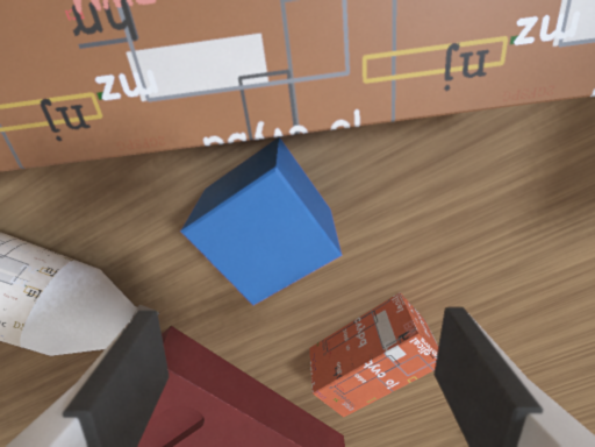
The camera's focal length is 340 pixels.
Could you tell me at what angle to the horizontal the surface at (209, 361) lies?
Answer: 90°
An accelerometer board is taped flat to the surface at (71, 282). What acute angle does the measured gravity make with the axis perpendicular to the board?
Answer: 79°
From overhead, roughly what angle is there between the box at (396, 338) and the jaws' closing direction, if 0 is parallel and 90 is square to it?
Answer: 40°
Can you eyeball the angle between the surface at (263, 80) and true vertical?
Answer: 90°
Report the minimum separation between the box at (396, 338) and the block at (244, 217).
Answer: 8.2 cm
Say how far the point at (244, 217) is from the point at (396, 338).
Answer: 12.8 cm
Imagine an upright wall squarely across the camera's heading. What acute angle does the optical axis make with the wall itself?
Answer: 28°
